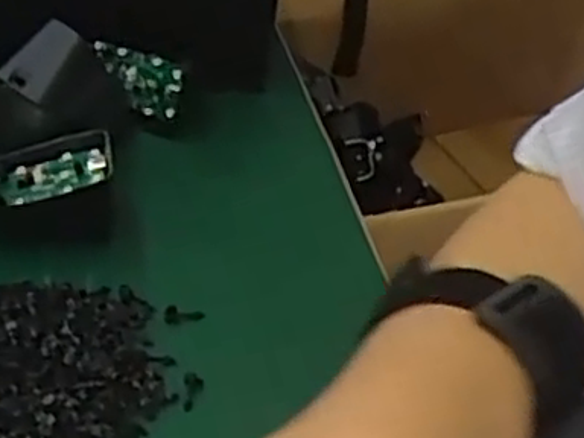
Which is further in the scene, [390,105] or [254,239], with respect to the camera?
[390,105]

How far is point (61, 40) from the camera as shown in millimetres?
473

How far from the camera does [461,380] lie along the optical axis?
27.2 centimetres

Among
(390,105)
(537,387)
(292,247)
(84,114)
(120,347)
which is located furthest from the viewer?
(390,105)

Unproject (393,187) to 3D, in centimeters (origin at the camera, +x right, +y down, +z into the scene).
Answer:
(9.8, -3.0, 97.9)

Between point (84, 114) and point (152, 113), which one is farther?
point (152, 113)

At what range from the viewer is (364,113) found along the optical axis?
3.552 ft

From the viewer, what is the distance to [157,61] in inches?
20.51

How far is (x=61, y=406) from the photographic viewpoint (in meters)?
0.355

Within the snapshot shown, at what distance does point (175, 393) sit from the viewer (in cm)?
38.3

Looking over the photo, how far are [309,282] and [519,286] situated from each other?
0.228m

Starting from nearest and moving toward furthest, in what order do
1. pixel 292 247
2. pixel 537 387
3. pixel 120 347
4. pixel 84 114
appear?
pixel 537 387 < pixel 120 347 < pixel 84 114 < pixel 292 247

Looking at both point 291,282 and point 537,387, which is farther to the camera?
point 291,282

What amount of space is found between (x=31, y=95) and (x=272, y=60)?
171mm

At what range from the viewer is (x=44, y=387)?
362mm

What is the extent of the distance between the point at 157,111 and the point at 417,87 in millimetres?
608

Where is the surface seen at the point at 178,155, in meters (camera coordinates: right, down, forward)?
(-0.060, -0.033, 0.524)

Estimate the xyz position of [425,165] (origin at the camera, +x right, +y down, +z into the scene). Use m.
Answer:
(0.150, -0.061, 1.141)

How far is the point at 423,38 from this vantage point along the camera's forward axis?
3.480 feet

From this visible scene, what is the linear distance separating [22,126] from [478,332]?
9.80 inches

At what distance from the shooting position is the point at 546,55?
1.144m

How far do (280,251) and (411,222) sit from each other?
0.136 metres

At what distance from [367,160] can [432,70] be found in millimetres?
164
